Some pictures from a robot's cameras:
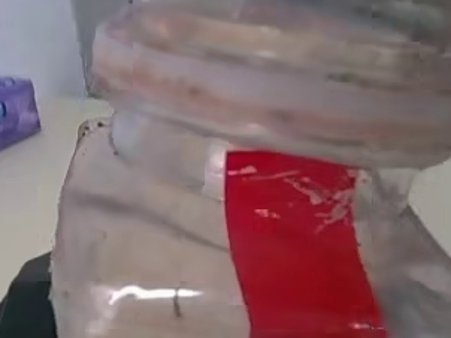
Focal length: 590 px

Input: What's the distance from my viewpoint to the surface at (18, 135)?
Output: Approximately 0.623 m
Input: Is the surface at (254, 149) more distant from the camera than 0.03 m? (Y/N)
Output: Y
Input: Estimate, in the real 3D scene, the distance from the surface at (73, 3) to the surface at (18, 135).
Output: Approximately 0.268 m
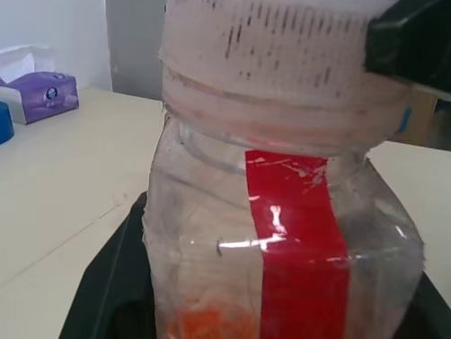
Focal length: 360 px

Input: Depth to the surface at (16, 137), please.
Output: Approximately 0.520 m
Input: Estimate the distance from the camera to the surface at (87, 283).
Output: Approximately 0.062 m
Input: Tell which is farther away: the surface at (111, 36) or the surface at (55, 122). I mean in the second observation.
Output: The surface at (111, 36)
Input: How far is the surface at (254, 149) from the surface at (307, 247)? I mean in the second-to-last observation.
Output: Approximately 0.011 m
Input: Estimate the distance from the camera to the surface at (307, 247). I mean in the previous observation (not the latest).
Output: Approximately 0.061 m
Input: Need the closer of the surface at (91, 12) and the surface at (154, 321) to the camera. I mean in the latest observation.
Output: The surface at (154, 321)
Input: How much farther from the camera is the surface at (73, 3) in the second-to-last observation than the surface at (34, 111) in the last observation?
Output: 0.235 m
